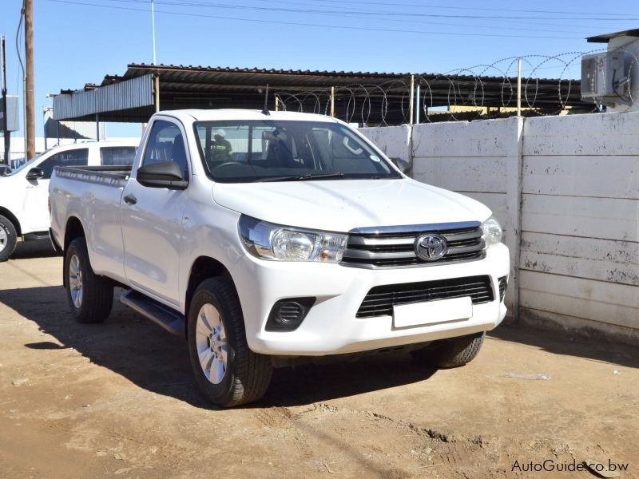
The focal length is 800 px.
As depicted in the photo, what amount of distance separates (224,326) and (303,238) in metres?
0.76

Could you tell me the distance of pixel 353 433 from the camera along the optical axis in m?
4.57

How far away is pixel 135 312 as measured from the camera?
27.3ft

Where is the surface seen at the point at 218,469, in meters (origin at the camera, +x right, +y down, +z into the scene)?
(-0.52, 1.18, 4.07)

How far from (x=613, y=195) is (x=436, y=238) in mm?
2460

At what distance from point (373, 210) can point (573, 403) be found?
1810mm

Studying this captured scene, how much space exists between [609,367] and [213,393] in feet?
9.74

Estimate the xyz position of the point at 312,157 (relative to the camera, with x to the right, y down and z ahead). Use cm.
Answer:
(-5, -61, 588)

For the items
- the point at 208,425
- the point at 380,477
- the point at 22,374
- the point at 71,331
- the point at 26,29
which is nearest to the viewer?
the point at 380,477

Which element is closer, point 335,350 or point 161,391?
point 335,350

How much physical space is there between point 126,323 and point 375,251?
3.96 meters

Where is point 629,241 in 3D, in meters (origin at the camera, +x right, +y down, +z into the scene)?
(2.48, 0.02, 6.36)

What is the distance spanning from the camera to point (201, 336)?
5.14 meters

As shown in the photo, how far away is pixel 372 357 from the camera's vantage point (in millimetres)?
6297

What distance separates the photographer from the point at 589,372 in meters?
5.80

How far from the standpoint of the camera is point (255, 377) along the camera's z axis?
15.7ft

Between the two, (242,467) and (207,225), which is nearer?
(242,467)

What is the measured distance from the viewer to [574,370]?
5883 mm

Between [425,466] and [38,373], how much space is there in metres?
3.29

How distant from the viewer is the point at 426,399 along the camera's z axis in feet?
17.0

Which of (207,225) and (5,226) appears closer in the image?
(207,225)

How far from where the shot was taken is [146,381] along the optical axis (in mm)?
5730

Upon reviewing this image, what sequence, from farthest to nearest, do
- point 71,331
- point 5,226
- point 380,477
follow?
1. point 5,226
2. point 71,331
3. point 380,477
